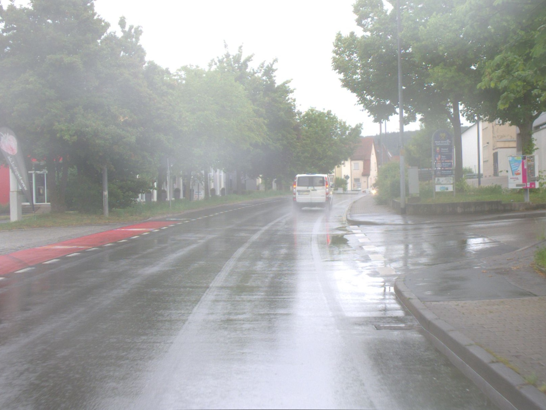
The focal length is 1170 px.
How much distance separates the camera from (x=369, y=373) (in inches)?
377

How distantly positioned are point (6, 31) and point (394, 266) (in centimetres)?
2619

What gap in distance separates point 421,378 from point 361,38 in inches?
1433

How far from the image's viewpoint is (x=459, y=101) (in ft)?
128

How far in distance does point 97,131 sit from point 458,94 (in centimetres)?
1320

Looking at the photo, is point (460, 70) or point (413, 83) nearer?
point (460, 70)

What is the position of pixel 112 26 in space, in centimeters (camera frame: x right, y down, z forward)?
(-585, -644, 4250)

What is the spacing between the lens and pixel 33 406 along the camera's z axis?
8.03 metres

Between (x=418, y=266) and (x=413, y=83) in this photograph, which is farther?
(x=413, y=83)

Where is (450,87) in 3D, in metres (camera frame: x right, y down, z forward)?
(6.64, -4.35, 43.68)

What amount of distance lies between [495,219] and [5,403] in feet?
91.5

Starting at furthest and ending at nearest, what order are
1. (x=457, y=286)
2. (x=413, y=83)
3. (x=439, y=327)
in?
(x=413, y=83)
(x=457, y=286)
(x=439, y=327)

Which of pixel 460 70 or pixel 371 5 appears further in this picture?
pixel 371 5

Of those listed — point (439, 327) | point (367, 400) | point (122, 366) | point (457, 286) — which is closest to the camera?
point (367, 400)

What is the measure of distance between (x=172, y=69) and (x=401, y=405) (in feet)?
131

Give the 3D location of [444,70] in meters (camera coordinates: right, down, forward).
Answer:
(5.58, -4.34, 38.13)

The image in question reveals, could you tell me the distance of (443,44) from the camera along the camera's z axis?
1531 inches

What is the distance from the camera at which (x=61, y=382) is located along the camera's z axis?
8.87 metres

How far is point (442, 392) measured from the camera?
864 cm

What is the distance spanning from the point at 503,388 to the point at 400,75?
115 feet

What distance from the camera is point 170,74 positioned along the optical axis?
48.7 metres

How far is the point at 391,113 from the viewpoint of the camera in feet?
147

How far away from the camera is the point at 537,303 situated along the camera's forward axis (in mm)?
13293
